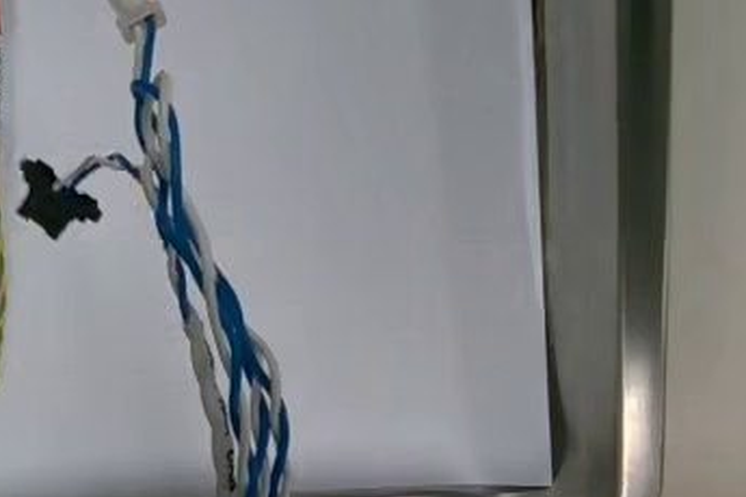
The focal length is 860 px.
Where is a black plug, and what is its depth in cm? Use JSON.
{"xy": [50, 204], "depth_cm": 23.0}
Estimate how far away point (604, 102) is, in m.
0.19
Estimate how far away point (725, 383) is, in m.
0.24
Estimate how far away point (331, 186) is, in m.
0.23
